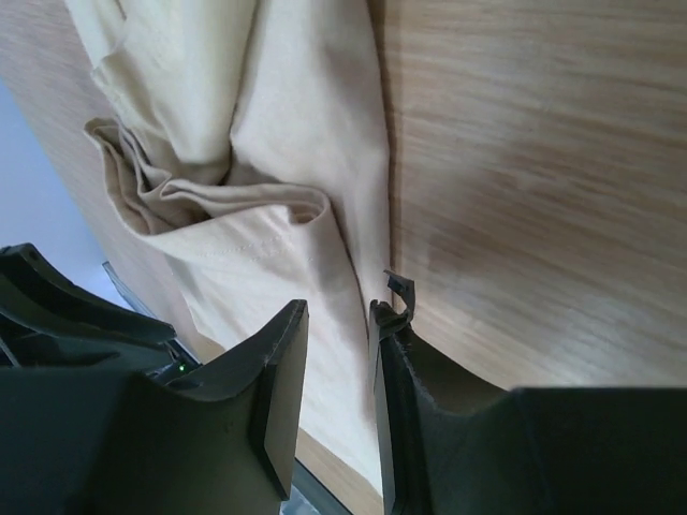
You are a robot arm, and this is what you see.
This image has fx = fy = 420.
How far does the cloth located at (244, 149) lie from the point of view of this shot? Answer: roughly 16.4 centimetres
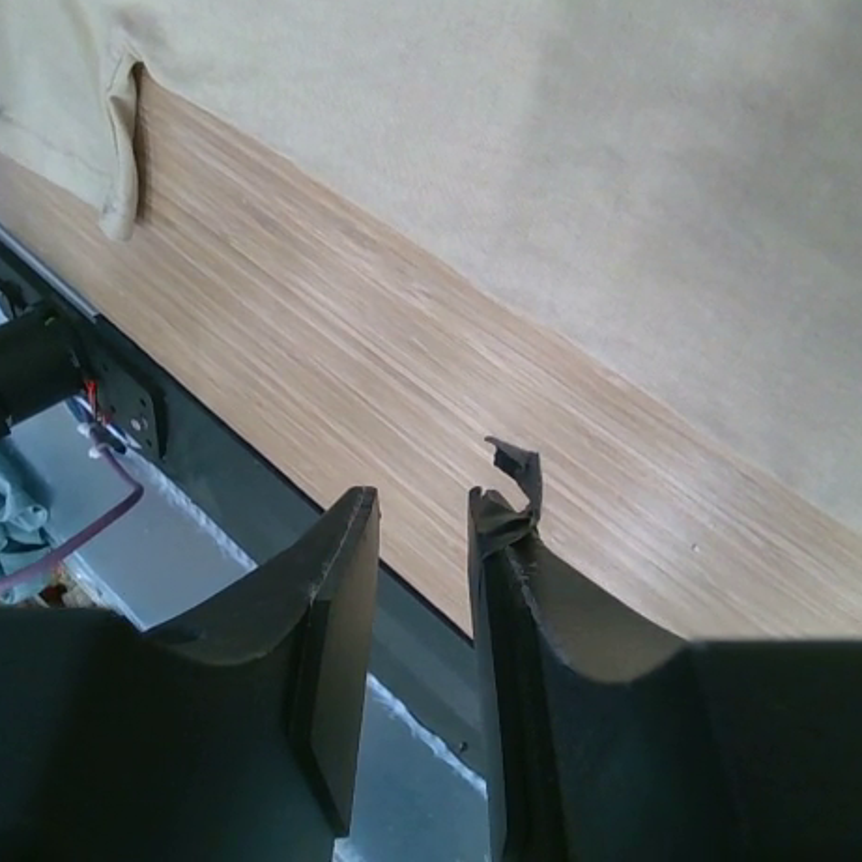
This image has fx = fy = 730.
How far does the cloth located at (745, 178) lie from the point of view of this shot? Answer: roughly 16.7 centimetres
